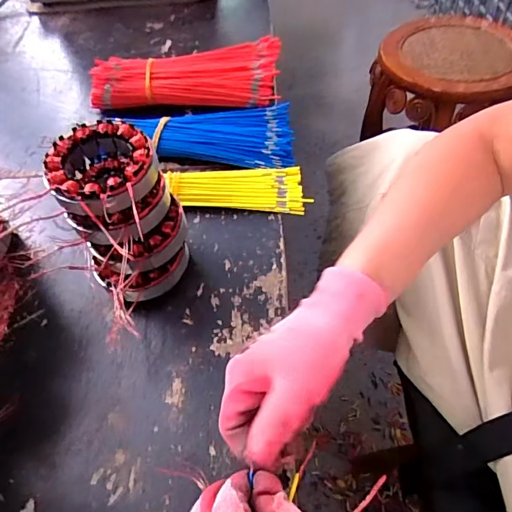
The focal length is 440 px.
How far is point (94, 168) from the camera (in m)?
0.345
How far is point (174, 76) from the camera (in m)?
0.565
